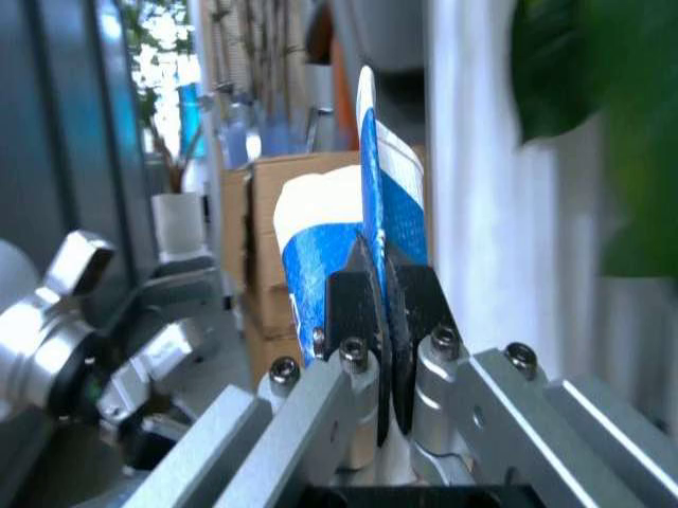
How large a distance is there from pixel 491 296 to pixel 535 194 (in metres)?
0.130

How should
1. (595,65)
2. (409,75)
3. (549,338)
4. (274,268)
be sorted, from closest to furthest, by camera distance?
1. (595,65)
2. (549,338)
3. (274,268)
4. (409,75)

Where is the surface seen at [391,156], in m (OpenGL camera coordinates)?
(0.026, 0.035, -0.161)

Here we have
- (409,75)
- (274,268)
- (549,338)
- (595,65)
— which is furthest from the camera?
(409,75)

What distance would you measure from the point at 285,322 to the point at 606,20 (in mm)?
555

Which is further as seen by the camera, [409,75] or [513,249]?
[409,75]

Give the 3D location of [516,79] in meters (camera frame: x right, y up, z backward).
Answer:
(0.245, 0.178, -0.461)

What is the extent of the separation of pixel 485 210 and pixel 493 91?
0.130 m

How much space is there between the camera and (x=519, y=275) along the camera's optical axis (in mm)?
503

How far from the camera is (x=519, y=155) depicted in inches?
19.15

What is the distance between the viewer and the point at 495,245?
52.2cm

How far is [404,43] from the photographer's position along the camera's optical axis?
2.806ft

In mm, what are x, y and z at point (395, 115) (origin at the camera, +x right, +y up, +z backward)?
(162, 281, -919)

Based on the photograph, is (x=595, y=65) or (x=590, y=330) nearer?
(x=595, y=65)

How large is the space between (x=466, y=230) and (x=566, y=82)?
0.641 ft

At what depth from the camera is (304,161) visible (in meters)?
0.652

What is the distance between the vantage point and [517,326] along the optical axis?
513 mm

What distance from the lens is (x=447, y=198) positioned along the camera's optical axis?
60.2cm

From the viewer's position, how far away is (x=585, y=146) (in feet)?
1.466

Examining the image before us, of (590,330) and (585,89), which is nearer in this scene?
(585,89)

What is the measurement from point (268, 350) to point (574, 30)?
58.2 centimetres

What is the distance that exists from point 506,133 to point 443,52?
17.3 centimetres

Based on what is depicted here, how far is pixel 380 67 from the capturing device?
84.1cm
